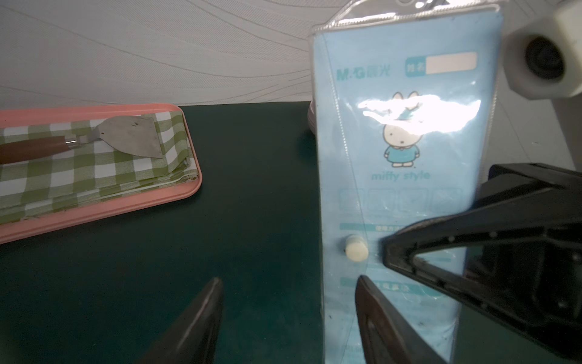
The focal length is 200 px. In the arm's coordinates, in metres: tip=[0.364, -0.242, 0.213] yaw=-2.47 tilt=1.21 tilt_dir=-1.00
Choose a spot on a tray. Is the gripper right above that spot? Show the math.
Tray: at (67, 220)
Where the gripper would land: (243, 338)
Error right in the image ≈ -0.238 m
Error up in the image ≈ 0.106 m
Image right, in the arm's axes = (cos(yaw), sin(yaw)) = (cos(-2.47), sin(-2.47)) = (-0.783, -0.622)
Image up, in the arm's axes = (-sin(yaw), cos(yaw)) = (0.622, -0.783)
Move = error right × image right + error up × image up = -0.238 × (-0.783, -0.622) + 0.106 × (0.622, -0.783) = (0.252, 0.065) m
New position = tip + move = (0.364, -0.242) + (0.252, 0.065) = (0.616, -0.177) m
Length of the move = √(0.252² + 0.065²) = 0.260 m
Lined up (within 0.02 m)? 0.260 ≥ 0.02, so no
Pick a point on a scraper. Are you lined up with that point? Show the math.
Scraper: at (128, 133)
Where the gripper would land: (243, 338)
Error right in the image ≈ -0.227 m
Error up in the image ≈ 0.245 m
Image right, in the arm's axes = (cos(yaw), sin(yaw)) = (cos(-2.47), sin(-2.47)) = (-0.783, -0.622)
Image up, in the arm's axes = (-sin(yaw), cos(yaw)) = (0.622, -0.783)
Move = error right × image right + error up × image up = -0.227 × (-0.783, -0.622) + 0.245 × (0.622, -0.783) = (0.330, -0.051) m
New position = tip + move = (0.364, -0.242) + (0.330, -0.051) = (0.694, -0.293) m
Length of the move = √(0.330² + (-0.051)²) = 0.334 m
Lined up (within 0.02 m)? 0.334 ≥ 0.02, so no
